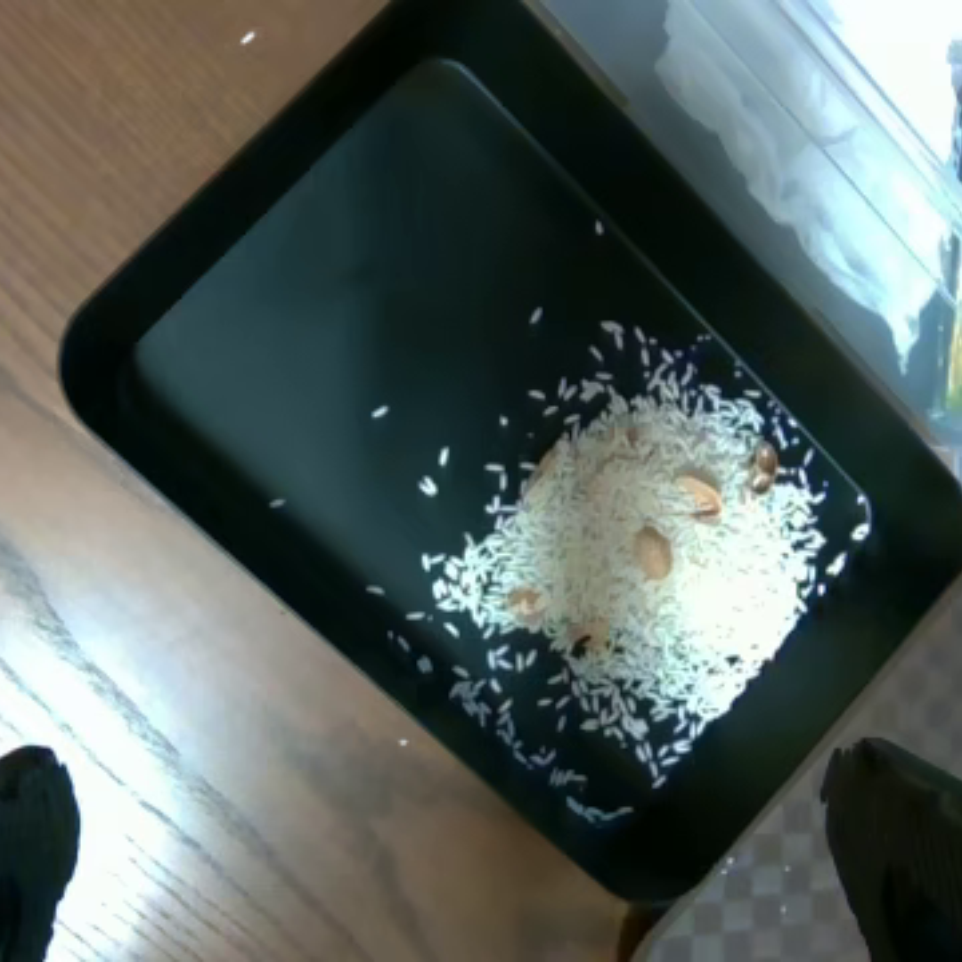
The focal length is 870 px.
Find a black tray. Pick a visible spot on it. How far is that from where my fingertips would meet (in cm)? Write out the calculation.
Where the fingertips would meet: at (436, 791), depth ≈ 9.5 cm
Black tray: at (452, 199), depth ≈ 30.9 cm
Ahead = object depth - fingertip depth = 30.9 - 9.5 = 21.4 cm
Right of the fingertips ≈ 0.4 cm
Down from the fingertips ≈ -13.5 cm
Total distance = √(ahead² + right² + down²) = √(21.4² + 0.4² + (-13.5)²) = 25.3 cm
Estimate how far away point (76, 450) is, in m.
0.287
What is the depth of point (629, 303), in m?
0.321
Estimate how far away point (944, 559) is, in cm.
31.8
